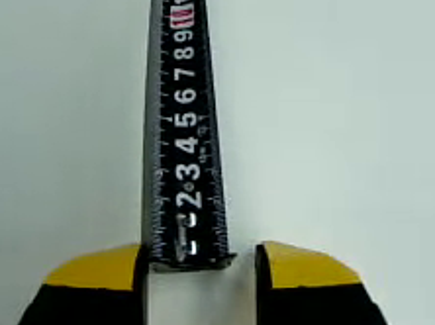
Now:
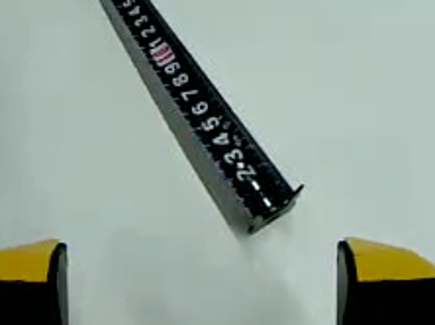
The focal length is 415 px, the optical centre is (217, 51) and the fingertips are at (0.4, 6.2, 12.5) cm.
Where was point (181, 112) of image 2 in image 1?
[160, 91]
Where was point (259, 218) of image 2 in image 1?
[172, 260]
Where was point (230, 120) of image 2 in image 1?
[208, 126]
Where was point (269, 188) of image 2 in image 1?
[204, 233]
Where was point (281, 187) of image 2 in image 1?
[217, 240]
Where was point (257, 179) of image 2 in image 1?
[198, 213]
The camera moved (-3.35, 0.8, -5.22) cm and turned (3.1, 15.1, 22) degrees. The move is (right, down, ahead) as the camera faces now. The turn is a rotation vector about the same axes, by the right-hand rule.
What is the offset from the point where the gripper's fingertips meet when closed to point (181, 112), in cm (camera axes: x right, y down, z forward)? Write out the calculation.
Match in image 1: (160, 91)
Lens distortion: small
Corrected for the turn = (160, 91) rotated by (-3.1, -15.1, -22) degrees = (69, 159)
Shift in x = 69 - 181 = -112 px
Pixels from centre = 69 - 217 = -148 px
Depth = (focal length * move right - pixels from centre * move ahead) / shift = (415 * (-3.35) - (-148) * (-5.22)) / (-112) = (-1390.25 - 772.56) / (-112) = -2162.81 / (-112) = 19.3 cm
Right of the camera = (x - centre x) * depth / focal length = (181 - 217) * 19.3 / 415 = -1.7 cm
Down from the camera = (y - centre y) * depth / focal length = (112 - 51) * 19.3 / 415 = 2.8 cm
From the fingertips = (right, down, depth) - fingertips = (-1.7, 2.8, 19.3) - (0.4, 6.2, 12.5) = (-2.1, -3.4, 6.8) cm
Would closing now pinch that exact spot? no
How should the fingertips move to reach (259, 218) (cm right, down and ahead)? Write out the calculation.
Match in image 1: (172, 260)
Lens distortion: noticeable, but triangulation still works here
Corrected for the turn = (172, 260) rotated by (-3.1, -15.1, -22) degrees = (150, 321)
Shift in x = 150 - 259 = -109 px
Pixels from centre = 150 - 217 = -67 px
Depth = (focal length * move right - pixels from centre * move ahead) / shift = (415 * (-3.35) - (-67) * (-5.22)) / (-109) = (-1390.25 - 349.74) / (-109) = -1739.99 / (-109) = 16.0 cm
Right of the camera: about 1.7 cm
Down from the camera: about 6.8 cm
From the fingertips = (right, down, depth) - fingertips = (1.7, 6.8, 16.0) - (0.4, 6.2, 12.5) = (1.3, 0.6, 3.5) cm
Would closing now pinch that exact spot? no
